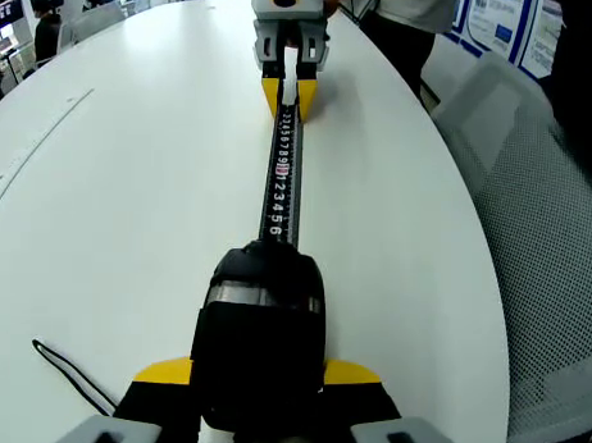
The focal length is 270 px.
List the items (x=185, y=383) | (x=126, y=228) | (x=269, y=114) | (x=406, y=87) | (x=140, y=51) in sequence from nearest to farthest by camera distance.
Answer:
1. (x=185, y=383)
2. (x=126, y=228)
3. (x=269, y=114)
4. (x=406, y=87)
5. (x=140, y=51)

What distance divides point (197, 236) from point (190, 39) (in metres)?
0.60

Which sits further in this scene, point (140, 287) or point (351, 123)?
point (351, 123)

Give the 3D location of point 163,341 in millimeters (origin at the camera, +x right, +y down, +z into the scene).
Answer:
(-82, 75, 142)

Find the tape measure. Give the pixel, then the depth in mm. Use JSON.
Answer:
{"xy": [256, 322], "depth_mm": 79}

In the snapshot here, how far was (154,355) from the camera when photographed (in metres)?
0.14

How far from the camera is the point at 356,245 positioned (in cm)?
20.3

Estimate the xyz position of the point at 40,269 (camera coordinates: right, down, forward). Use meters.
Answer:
(-0.218, 0.039, 0.152)

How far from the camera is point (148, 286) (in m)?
0.16

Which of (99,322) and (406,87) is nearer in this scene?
(99,322)

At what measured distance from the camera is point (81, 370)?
0.12 meters

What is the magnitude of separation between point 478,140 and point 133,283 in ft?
1.45

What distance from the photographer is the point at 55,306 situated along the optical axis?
13.7 cm

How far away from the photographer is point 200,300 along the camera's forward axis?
0.534 feet

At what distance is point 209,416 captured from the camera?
0.07 m

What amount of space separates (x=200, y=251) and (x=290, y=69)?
1.149 feet

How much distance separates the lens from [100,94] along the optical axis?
1.110 feet
